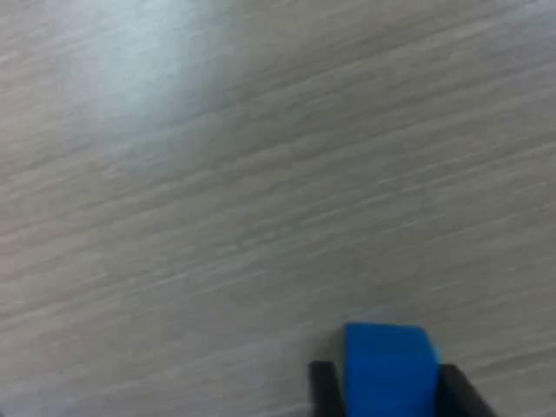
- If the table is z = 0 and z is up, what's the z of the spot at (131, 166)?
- ~0.0 cm
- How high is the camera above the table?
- ~17.1 cm
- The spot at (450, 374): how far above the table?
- ~2.7 cm
